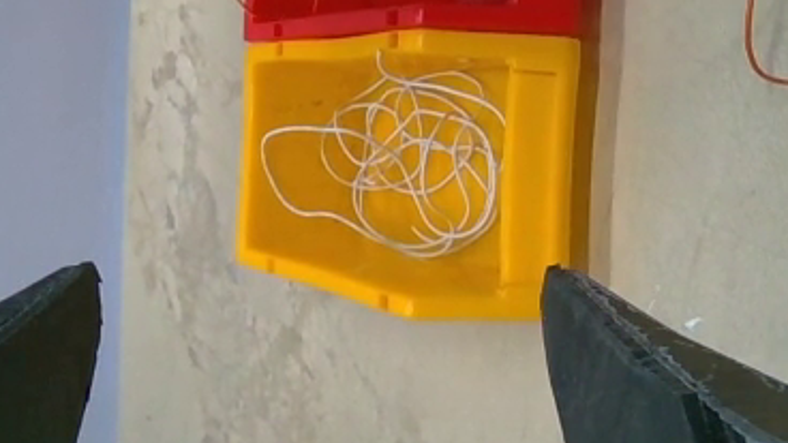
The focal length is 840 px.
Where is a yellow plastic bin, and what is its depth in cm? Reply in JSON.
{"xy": [300, 82], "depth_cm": 45.3}
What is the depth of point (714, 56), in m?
0.33
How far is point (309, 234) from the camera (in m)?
0.45
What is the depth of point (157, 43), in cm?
71.6
